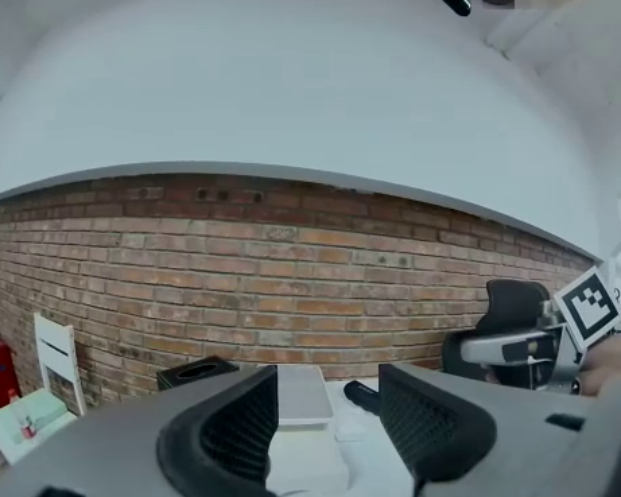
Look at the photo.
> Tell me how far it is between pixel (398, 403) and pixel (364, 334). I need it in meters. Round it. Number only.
0.62
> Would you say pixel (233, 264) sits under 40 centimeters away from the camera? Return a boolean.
false
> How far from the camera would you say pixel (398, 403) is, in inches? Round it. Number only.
3
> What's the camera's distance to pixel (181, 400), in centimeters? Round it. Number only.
6
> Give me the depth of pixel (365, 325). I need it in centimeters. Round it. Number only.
65
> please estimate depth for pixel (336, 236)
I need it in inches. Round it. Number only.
27
